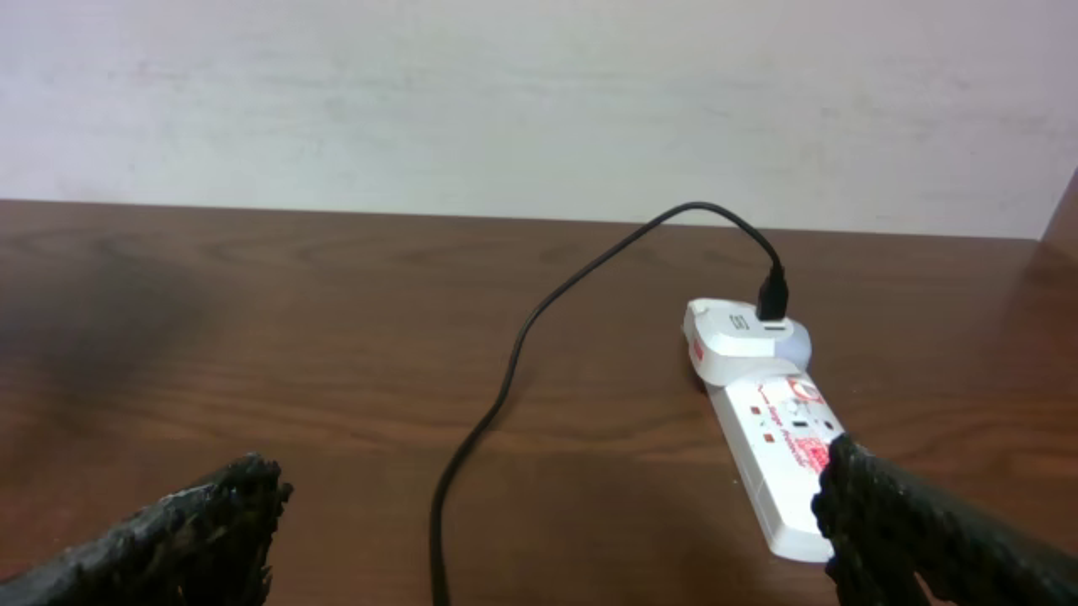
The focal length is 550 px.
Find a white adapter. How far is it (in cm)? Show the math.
Pixel: (750, 354)
Endpoints: (729, 443), (826, 403)
Apparent size = sqrt((826 - 729)**2 + (443 - 403)**2) = 105 px
True size ~ 6.5 cm
Distance from the camera = focal length * true size / apparent size = 550 * 6.5 / 105 = 34.0 cm
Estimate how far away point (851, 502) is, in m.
0.084
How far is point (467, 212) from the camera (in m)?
0.621
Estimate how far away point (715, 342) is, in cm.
33.2
